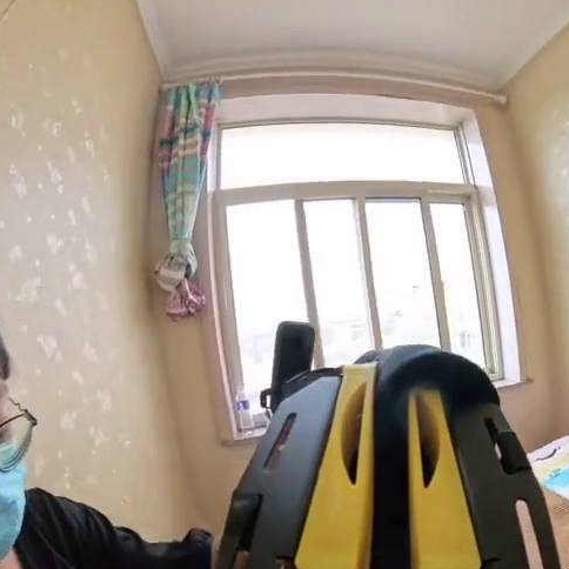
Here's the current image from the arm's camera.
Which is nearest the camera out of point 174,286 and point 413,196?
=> Point 174,286
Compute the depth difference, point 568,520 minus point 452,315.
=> -1.37 m
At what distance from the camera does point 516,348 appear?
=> 1.69 m
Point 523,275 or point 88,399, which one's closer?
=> Point 88,399
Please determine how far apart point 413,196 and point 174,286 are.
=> 1.60 m
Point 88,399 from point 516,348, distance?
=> 2.25 m
